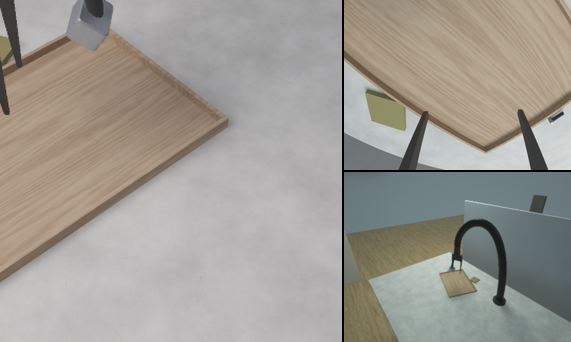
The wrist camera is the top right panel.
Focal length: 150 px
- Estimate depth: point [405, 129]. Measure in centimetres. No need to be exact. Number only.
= 25
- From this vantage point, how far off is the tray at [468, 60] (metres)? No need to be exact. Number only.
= 0.16
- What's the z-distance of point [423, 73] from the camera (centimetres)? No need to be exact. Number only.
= 18
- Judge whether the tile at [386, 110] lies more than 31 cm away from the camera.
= no
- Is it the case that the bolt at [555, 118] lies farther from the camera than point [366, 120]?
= no
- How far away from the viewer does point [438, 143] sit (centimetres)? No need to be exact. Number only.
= 26
